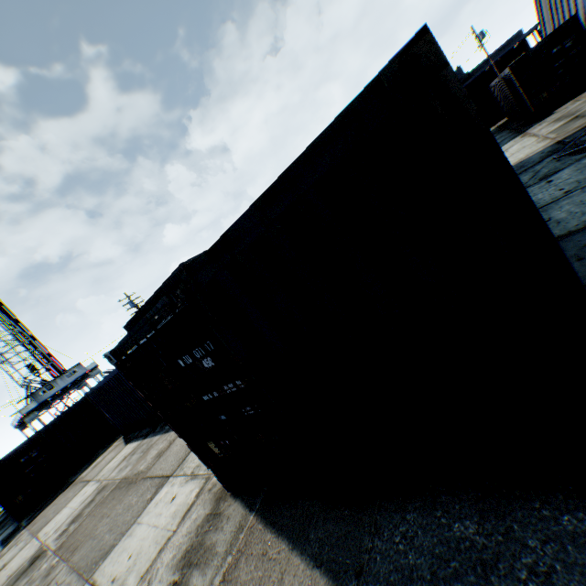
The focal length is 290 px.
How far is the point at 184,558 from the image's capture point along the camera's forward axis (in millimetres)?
4215

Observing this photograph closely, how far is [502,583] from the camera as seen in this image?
195cm

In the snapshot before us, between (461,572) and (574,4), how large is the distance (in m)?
32.5

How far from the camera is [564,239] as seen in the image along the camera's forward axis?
4.75 meters

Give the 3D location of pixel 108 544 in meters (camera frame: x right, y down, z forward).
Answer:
(-3.88, 5.29, 6.17)

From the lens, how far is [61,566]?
6770mm

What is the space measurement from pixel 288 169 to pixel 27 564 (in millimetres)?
13170

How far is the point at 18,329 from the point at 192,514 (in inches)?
2226

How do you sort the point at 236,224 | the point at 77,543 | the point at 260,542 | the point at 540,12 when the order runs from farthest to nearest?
1. the point at 540,12
2. the point at 77,543
3. the point at 260,542
4. the point at 236,224

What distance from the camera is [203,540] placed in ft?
14.0

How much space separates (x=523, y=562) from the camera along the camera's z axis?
1966 mm

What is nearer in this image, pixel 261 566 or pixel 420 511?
pixel 420 511

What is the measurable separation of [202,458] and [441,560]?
3710mm

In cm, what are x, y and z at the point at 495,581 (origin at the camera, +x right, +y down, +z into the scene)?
(137, 195, 197)

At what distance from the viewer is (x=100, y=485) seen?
10.5m

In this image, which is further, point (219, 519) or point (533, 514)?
point (219, 519)

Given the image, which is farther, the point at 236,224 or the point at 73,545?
the point at 73,545

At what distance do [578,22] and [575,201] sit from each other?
14097 mm

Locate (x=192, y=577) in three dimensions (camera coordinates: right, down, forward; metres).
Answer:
(-1.30, 3.70, 3.81)

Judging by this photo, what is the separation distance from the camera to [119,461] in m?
11.7

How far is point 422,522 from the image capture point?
2.58 m

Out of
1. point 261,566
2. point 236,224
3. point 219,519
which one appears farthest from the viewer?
point 219,519

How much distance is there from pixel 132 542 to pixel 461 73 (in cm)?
6847
